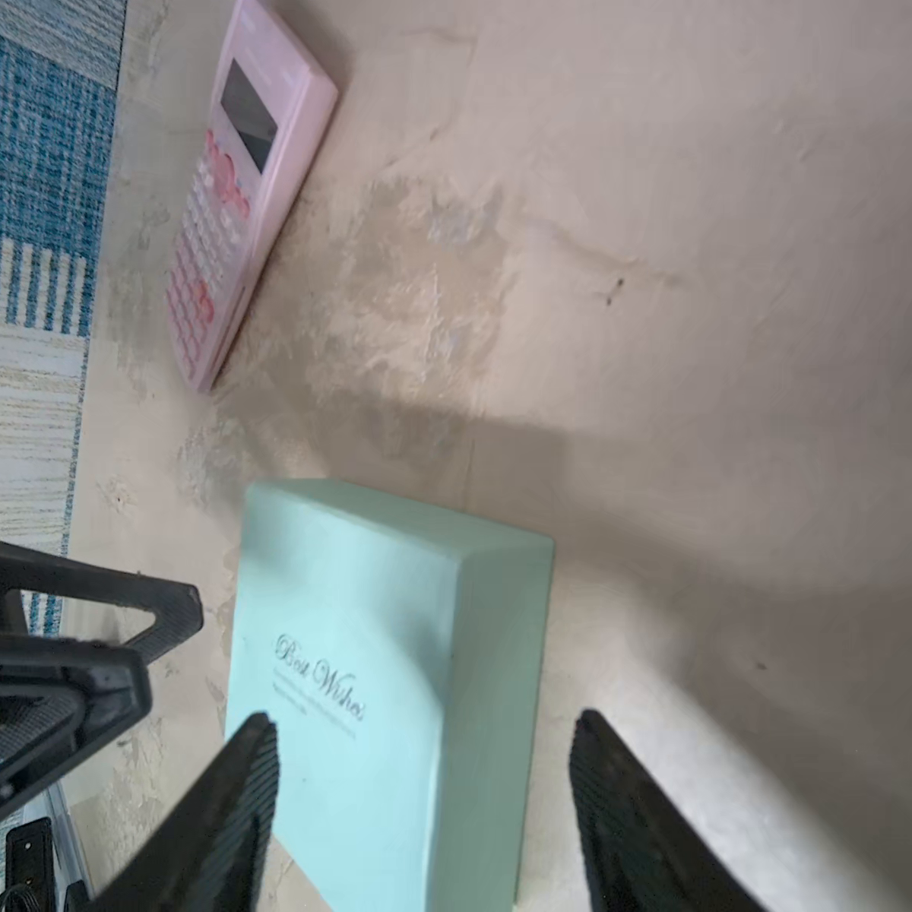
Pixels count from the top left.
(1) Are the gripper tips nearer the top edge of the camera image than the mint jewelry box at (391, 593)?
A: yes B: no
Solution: B
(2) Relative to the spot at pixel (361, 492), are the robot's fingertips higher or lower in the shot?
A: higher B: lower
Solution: B
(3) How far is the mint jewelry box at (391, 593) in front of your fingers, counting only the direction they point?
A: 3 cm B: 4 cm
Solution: A
